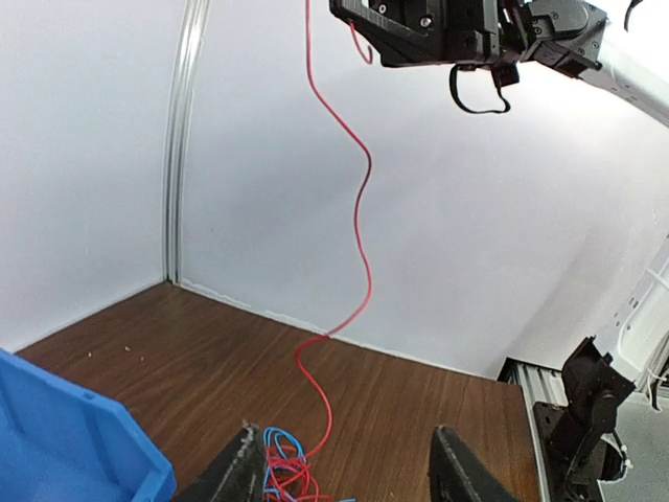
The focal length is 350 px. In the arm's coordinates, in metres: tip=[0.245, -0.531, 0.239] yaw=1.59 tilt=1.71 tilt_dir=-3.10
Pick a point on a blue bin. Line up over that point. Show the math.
Blue bin: at (73, 447)
Spot straight below the gripper: below the picture
Offset right in the picture ~ -0.231 m
Offset up in the picture ~ 0.095 m
Picture right, in the arm's axes = (cos(yaw), sin(yaw)) = (cos(1.59), sin(1.59)) = (-0.019, 1.000)
Picture up, in the arm's axes = (-sin(yaw), cos(yaw)) = (-1.000, -0.019)
Move = offset right * picture right + offset up * picture up = -0.231 * (-0.019, 1.000) + 0.095 * (-1.000, -0.019) = (-0.091, -0.233) m
Target = tip + move = (0.245, -0.531) + (-0.091, -0.233) = (0.154, -0.764) m
Length of the move = sqrt((-0.091)**2 + (-0.233)**2) = 0.250 m
Lined up to begin with (within 0.02 m)? 0.250 >= 0.02, so no
